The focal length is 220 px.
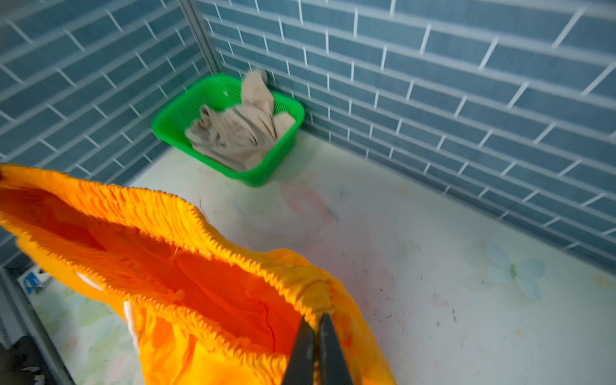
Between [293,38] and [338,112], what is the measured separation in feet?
0.605

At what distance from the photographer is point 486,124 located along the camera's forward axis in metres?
0.379

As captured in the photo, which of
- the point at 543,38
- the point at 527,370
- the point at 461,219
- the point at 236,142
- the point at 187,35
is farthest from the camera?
the point at 187,35

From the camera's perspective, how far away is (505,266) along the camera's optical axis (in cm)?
43.7

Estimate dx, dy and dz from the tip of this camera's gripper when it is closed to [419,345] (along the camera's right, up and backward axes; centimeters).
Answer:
(18.9, -19.0, -29.0)

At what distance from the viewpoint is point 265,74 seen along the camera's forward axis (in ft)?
1.936

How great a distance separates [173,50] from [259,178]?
0.434m

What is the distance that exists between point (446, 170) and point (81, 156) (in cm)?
90.2

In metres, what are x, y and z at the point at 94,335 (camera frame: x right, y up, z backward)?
(-0.434, -0.249, -0.428)

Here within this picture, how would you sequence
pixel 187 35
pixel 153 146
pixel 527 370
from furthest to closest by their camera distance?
1. pixel 153 146
2. pixel 187 35
3. pixel 527 370

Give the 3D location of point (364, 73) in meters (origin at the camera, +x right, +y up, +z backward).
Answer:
(0.105, 0.242, -0.444)

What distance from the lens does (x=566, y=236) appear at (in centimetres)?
44.1

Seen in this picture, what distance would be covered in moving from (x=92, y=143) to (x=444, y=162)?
0.869 meters

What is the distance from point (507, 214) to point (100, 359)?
87.5 centimetres

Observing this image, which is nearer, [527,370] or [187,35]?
[527,370]

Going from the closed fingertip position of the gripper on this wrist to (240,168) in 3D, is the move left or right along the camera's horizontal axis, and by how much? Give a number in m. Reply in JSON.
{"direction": "left", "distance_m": 0.171}

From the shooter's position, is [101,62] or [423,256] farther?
[101,62]

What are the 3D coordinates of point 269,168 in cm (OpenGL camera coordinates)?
(-10.8, 7.3, -54.3)

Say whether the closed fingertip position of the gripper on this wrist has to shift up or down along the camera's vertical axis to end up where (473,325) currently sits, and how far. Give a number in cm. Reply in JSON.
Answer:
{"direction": "down", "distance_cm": 16.1}

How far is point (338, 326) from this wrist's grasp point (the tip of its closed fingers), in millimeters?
19

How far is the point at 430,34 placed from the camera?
33.5 centimetres

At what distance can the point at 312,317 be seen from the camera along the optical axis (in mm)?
87

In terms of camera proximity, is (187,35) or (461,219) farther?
(187,35)

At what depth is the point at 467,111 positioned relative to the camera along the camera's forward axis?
38.1 centimetres

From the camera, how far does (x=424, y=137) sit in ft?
1.537

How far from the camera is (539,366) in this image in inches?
14.16

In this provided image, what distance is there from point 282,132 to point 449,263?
19.08 inches
